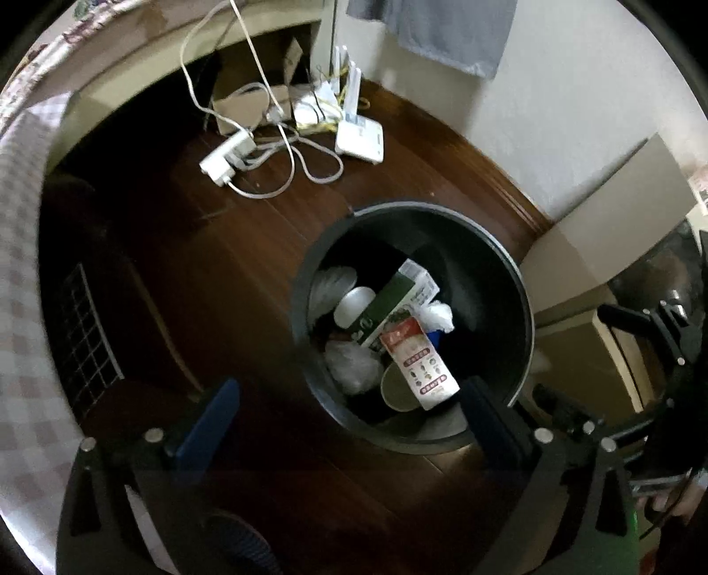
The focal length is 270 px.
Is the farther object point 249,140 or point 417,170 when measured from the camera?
point 417,170

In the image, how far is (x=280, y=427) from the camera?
0.418m

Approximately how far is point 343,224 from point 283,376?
0.982 ft

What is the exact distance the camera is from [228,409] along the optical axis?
9.9cm

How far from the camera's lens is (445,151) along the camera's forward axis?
58.1cm

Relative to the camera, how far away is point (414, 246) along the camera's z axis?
1.072 ft

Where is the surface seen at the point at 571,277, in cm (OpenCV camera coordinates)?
(28.5, -3.0, 25.4)

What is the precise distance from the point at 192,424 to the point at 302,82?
89.8 cm

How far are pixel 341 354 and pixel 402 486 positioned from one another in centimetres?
31.7

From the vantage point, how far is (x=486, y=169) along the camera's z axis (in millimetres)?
544

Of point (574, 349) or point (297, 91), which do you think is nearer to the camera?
point (574, 349)

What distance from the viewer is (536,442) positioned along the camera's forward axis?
0.193 feet

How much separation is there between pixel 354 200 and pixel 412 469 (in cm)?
54.7

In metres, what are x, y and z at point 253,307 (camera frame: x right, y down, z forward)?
(-0.168, 0.011, 0.471)

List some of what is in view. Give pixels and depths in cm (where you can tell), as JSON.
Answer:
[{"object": "white lid", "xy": [355, 303], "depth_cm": 40.2}, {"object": "round black trash bin", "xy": [305, 354], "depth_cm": 21.4}, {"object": "green-and-white milk carton", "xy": [394, 300], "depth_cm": 33.5}, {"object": "white power strip", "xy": [225, 158], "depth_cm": 49.7}, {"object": "checked cloth", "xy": [21, 265]}, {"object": "red-and-white carton", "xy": [421, 366], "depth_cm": 31.0}]

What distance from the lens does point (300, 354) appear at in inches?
8.42

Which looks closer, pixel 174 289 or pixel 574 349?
pixel 574 349

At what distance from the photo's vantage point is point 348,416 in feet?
0.669
